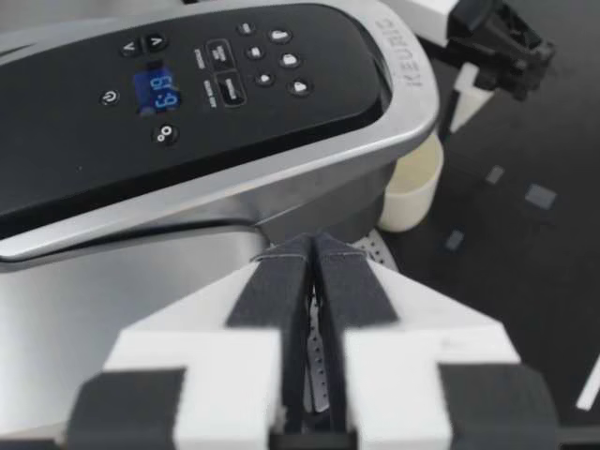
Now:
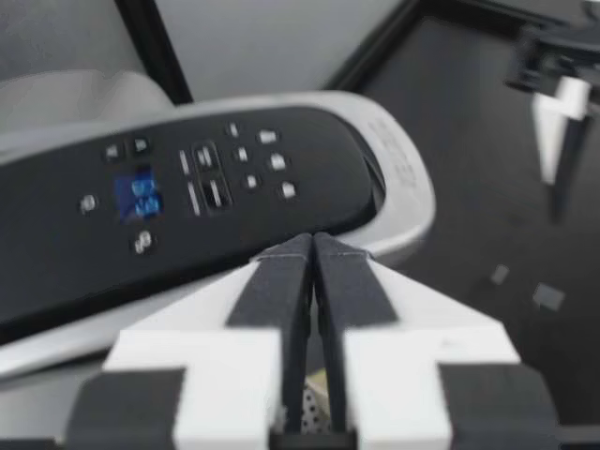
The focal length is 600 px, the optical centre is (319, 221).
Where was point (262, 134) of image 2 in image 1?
[275, 34]
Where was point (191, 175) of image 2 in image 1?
[207, 71]
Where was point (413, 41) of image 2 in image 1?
out of view
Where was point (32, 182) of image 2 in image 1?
[53, 76]
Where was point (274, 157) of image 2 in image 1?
[286, 56]
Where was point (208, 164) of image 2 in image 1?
[223, 61]
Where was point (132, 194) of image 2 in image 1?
[151, 89]
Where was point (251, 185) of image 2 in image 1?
[265, 80]
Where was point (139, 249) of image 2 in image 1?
[161, 142]
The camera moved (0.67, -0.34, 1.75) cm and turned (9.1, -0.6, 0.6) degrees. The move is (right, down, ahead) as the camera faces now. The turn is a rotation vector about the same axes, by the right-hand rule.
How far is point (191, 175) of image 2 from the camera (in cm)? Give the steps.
Same point in image 1: (207, 71)
Lens distortion: small
Corrected for the turn = (207, 71) rotated by (-9.1, 0.6, -0.6) degrees = (215, 170)
Shift in x = 215 − 191 = 24 px
Pixels from centre = 215 − 319 = -104 px
Depth = (focal length × move right − pixels from centre × move ahead) ÷ shift = (600 × 0.67 − (-104) × 1.75) ÷ 24 = (402 − (-182)) ÷ 24 = 584 ÷ 24 = 24.3 cm
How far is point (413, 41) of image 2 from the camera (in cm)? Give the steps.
Same point in image 1: out of view, so can't triangulate
Estimated depth ≈ 72.9 cm
